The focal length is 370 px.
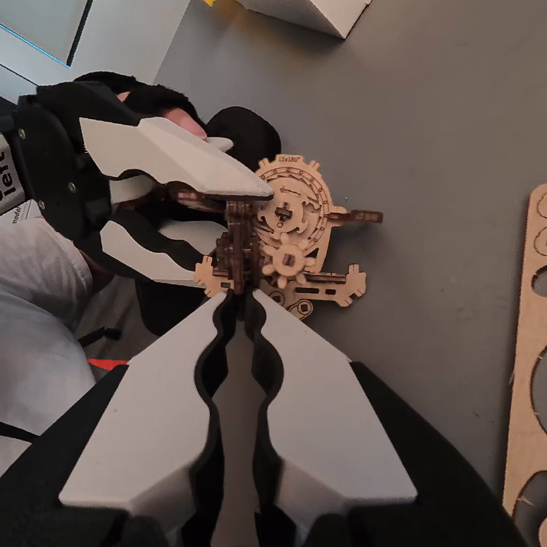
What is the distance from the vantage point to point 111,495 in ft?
0.188

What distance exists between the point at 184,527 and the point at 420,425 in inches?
6.68

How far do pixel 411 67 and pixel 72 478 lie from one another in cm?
21.2

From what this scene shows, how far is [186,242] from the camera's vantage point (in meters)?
0.190

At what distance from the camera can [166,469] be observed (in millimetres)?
62

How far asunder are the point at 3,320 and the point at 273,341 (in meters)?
0.303

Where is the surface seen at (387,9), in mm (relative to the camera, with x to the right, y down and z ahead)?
(57, -133, 223)

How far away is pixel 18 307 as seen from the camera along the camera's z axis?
0.318 meters

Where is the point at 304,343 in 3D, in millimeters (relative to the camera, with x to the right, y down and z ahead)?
(8, 21, 101)

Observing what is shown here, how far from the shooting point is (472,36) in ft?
0.574

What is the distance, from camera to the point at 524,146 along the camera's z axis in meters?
0.141

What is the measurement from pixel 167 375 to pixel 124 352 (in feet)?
8.072

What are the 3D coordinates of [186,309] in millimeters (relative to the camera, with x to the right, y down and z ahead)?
(-68, 32, 274)

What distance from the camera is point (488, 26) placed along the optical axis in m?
0.171

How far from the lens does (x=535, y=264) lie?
0.121m

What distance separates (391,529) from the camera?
56 millimetres

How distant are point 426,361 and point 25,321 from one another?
1.070 ft
